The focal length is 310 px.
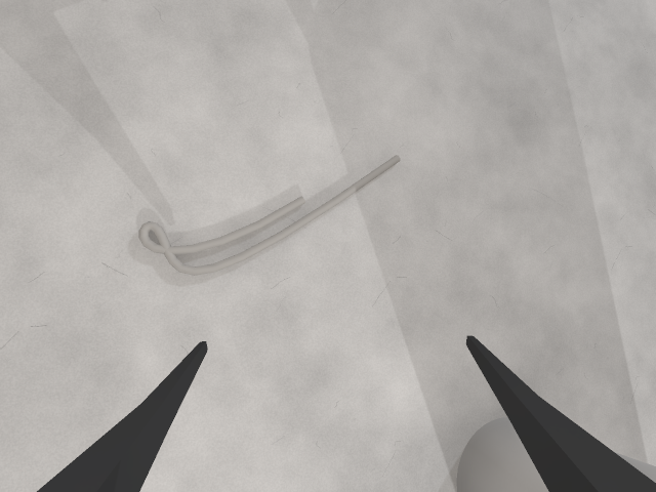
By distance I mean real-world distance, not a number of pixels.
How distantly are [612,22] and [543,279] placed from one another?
206mm

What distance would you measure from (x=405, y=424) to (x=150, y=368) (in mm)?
127

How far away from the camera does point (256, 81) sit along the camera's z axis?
0.543 feet

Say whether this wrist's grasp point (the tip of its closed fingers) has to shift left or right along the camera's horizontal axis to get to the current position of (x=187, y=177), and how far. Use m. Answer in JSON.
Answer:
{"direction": "left", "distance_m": 0.071}

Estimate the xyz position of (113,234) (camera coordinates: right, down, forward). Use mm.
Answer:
(-97, -5, 142)

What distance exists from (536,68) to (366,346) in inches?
8.47

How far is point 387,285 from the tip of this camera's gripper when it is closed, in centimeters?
5.9

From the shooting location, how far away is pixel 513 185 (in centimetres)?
19.5

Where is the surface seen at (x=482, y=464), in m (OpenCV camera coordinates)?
(0.075, 0.106, 0.152)

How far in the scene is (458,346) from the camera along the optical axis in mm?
174

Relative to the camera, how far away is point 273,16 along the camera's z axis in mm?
172

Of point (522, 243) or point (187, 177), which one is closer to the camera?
point (187, 177)

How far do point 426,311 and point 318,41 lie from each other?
0.532 ft

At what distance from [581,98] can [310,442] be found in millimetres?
277

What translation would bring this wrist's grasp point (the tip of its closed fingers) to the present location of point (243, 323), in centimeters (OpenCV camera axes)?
(-4.4, 0.0, 3.0)

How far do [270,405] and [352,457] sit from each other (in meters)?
0.049

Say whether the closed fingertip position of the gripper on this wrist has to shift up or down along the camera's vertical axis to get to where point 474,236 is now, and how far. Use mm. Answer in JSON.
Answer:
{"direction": "up", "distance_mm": 43}

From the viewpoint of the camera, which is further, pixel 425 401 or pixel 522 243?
pixel 522 243

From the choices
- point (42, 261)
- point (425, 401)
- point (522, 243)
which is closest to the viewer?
point (42, 261)

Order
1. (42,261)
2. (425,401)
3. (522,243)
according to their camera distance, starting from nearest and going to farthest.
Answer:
(42,261) < (425,401) < (522,243)

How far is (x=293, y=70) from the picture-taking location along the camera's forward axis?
17.1 centimetres

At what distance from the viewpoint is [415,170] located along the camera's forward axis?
0.181 metres

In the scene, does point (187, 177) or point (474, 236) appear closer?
point (187, 177)

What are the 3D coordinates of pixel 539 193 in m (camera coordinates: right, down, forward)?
(0.134, -0.034, 0.199)

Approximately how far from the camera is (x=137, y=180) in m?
0.147

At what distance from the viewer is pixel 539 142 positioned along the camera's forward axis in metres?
0.204

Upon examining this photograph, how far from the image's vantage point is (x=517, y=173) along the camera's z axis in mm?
197
